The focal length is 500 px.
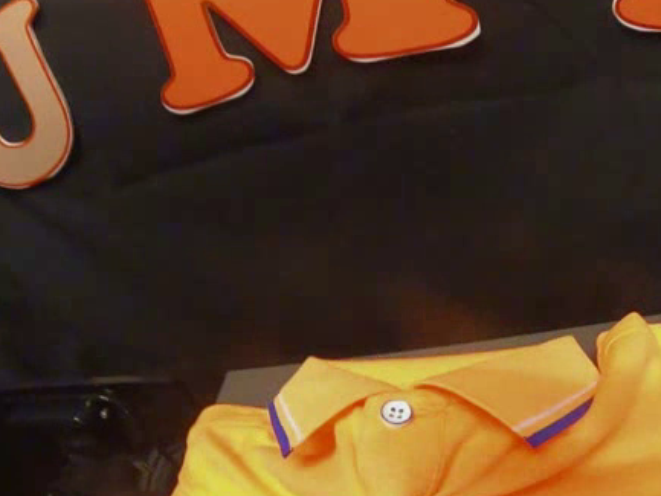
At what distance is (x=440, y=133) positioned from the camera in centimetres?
55.8

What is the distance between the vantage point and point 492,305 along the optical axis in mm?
685

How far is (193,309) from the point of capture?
2.559 feet

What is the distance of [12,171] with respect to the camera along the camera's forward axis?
673mm

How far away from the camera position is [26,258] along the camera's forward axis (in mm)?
778

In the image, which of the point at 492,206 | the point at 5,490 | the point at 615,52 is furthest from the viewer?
the point at 5,490

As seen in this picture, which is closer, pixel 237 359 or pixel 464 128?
pixel 464 128

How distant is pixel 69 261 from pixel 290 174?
43.1 centimetres

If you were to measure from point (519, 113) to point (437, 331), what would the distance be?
0.386m

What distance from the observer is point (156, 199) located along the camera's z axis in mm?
668

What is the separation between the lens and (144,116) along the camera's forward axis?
59.5cm

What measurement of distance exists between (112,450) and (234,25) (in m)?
0.726

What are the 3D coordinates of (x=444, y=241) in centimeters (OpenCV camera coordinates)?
(14.8, -1.1, 64.0)

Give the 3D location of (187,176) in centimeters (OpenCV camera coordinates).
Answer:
(-18.9, -11.3, 64.1)

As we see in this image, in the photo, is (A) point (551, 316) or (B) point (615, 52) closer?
(B) point (615, 52)

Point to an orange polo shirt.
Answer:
(622, 492)

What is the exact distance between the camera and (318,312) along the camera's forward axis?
0.745 meters

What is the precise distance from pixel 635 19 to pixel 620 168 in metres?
0.220
